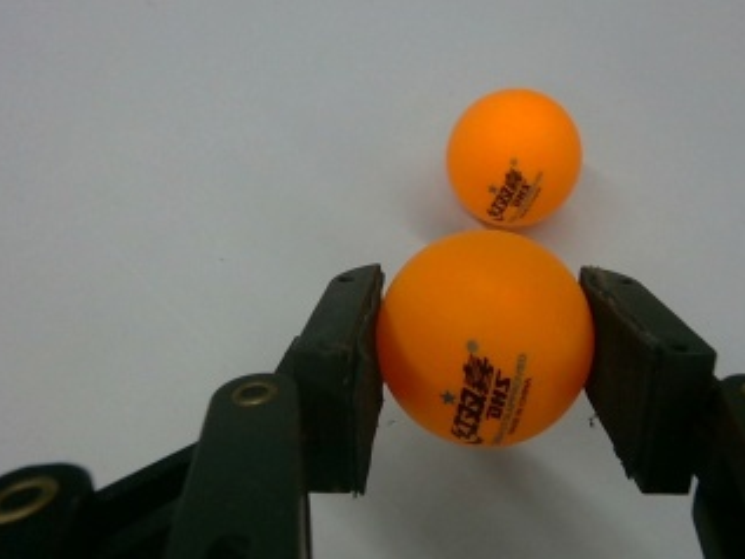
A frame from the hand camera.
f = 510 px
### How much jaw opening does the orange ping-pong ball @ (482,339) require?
It measures about 33 mm.

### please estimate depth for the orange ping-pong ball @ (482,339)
Estimated at 66 mm.

